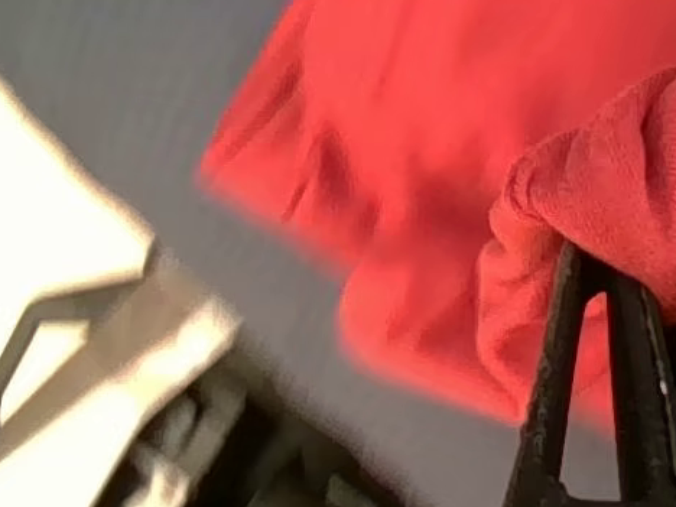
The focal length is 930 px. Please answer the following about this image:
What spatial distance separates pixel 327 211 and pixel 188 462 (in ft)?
2.049

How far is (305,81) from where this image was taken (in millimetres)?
243

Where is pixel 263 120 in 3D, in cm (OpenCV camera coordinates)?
(-1.8, -3.5, 25.6)

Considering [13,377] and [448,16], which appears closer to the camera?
[448,16]

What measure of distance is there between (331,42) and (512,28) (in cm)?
4.6

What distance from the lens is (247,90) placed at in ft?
0.835

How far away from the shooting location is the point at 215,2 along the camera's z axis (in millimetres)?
289

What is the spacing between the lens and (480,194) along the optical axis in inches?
8.76

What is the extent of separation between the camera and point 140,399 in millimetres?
788

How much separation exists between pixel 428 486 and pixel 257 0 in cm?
15.3

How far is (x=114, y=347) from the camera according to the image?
2.609ft

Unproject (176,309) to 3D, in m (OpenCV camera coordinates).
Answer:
(-0.116, 0.042, 0.758)

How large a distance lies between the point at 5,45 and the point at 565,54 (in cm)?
20.8

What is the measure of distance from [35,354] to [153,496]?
0.157 m

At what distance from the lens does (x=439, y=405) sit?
0.922 ft

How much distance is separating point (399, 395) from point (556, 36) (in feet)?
0.419

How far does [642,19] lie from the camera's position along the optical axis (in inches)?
7.75

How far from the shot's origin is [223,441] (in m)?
0.823

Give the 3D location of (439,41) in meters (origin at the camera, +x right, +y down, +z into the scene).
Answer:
(0.023, -0.049, 0.215)
